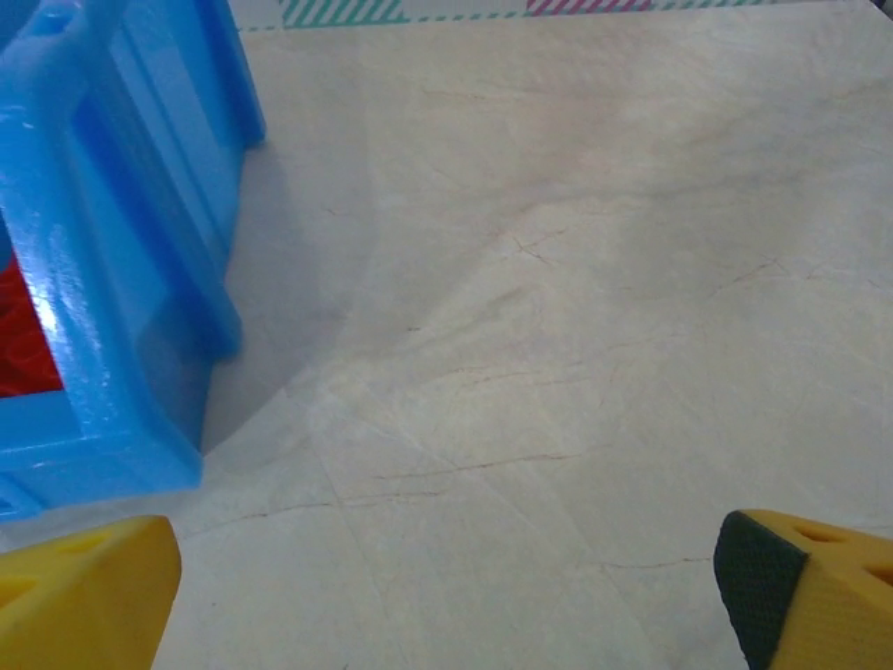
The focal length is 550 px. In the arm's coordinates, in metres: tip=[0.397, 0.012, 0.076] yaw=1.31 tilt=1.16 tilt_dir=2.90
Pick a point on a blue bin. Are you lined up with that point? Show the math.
Blue bin: pixel (131, 119)
Where the gripper would land if lowered vertically: (458, 628)
Error right in the picture ≈ -0.077 m
Error up in the picture ≈ 0.095 m
Picture right, in the arm's axes = (cos(yaw), sin(yaw)) = (cos(1.31), sin(1.31)) = (0.258, 0.966)
Picture up, in the arm's axes = (-sin(yaw), cos(yaw)) = (-0.966, 0.258)
Move = error right * picture right + error up * picture up = -0.077 * (0.258, 0.966) + 0.095 * (-0.966, 0.258) = (-0.112, -0.050) m
Goal = tip + move = (0.397, 0.012) + (-0.112, -0.050) = (0.285, -0.038) m
Length of the move = sqrt((-0.112)^2 + (-0.050)^2) = 0.123 m
Lined up (within 0.02 m)? 0.123 >= 0.02, so no
